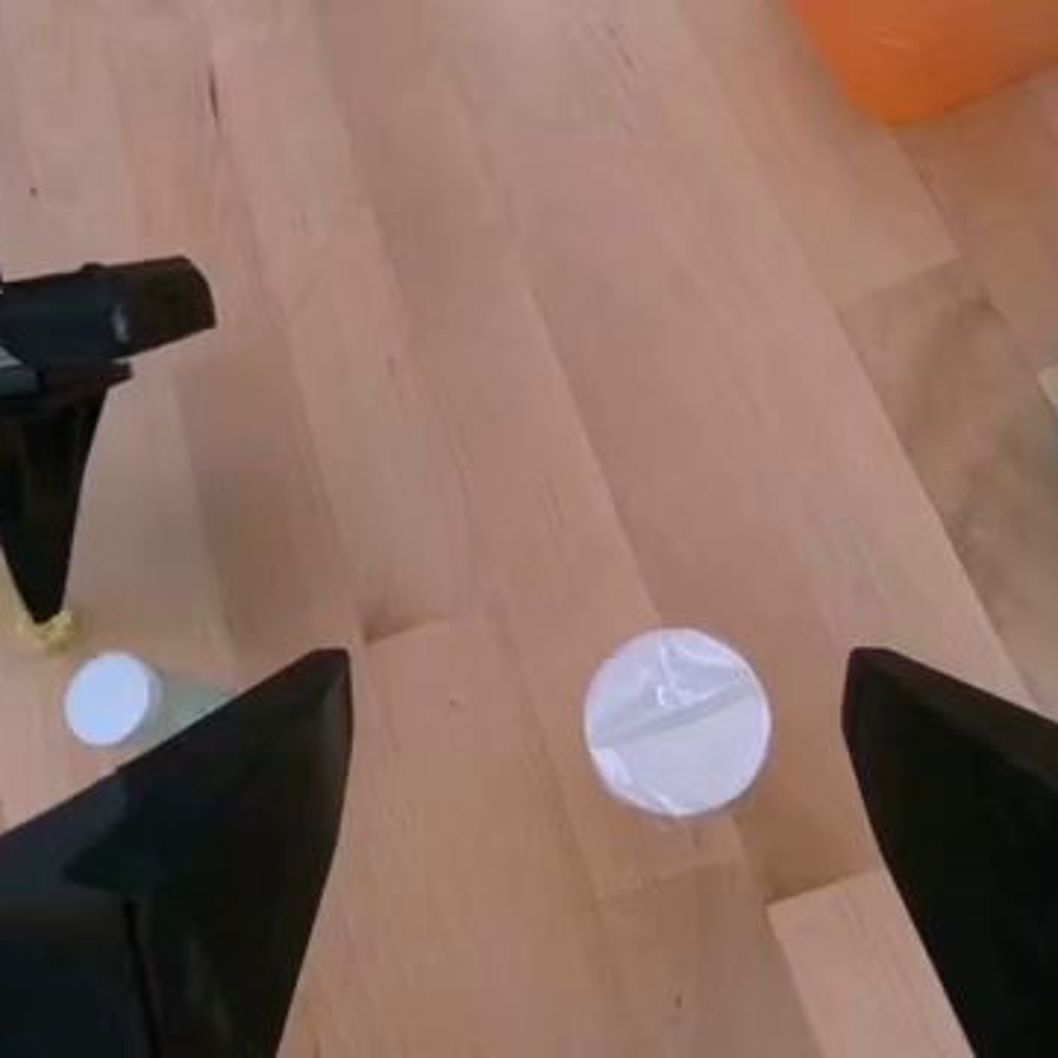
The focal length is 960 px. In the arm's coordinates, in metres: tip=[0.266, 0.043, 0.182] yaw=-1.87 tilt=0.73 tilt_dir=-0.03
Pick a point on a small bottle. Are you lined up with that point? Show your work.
Small bottle: pixel (130, 703)
Spot straight below the gripper: (685, 778)
Offset right in the image ≈ -0.154 m
Offset up in the image ≈ 0.022 m
Image right, in the arm's axes = (cos(yaw), sin(yaw)) = (cos(-1.87), sin(-1.87)) = (-0.295, -0.956)
Image up, in the arm's axes = (-sin(yaw), cos(yaw)) = (0.956, -0.295)
Move = offset right * image right + offset up * image up = -0.154 * (-0.295, -0.956) + 0.022 * (0.956, -0.295) = (0.066, 0.141) m
Goal = tip + move = (0.266, 0.043) + (0.066, 0.141) = (0.332, 0.184) m
Distance to move = sqrt(0.066^2 + 0.141^2) = 0.156 m
Lined up (within 0.02 m)? 0.156 >= 0.02, so no
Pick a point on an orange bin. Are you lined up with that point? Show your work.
Orange bin: pixel (921, 54)
Spot straight below the gripper: (685, 778)
Offset right in the image ≈ 0.089 m
Offset up in the image ≈ 0.235 m
Image right, in the arm's axes = (cos(yaw), sin(yaw)) = (cos(-1.87), sin(-1.87)) = (-0.295, -0.956)
Image up, in the arm's axes = (-sin(yaw), cos(yaw)) = (0.956, -0.295)
Move = offset right * image right + offset up * image up = 0.089 * (-0.295, -0.956) + 0.235 * (0.956, -0.295) = (0.198, -0.154) m
Goal = tip + move = (0.266, 0.043) + (0.198, -0.154) = (0.464, -0.111) m
Distance to move = sqrt(0.198^2 + (-0.154)^2) = 0.251 m
Lined up (within 0.02 m)? 0.251 >= 0.02, so no
